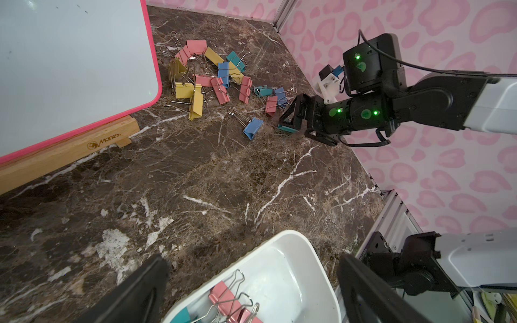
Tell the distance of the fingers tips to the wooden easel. 9.3 inches
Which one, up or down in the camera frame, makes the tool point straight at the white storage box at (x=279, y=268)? Down
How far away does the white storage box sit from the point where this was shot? 12.5 inches
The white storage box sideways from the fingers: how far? 1.9 inches right
